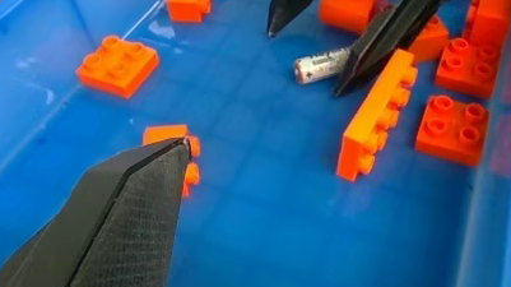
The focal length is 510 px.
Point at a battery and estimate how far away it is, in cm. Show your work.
Location: (314, 68)
Opposite edges: (295, 73), (345, 60)
Size in pixels = sqrt((345 - 295)**2 + (73 - 60)**2) = 52 px
Real size ~ 2.7 cm
Depth = focal length * real size / size in pixels = 510 * 2.7 / 52 = 26.5 cm
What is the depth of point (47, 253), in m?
0.06
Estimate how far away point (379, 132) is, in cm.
22.4
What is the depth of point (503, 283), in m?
0.13
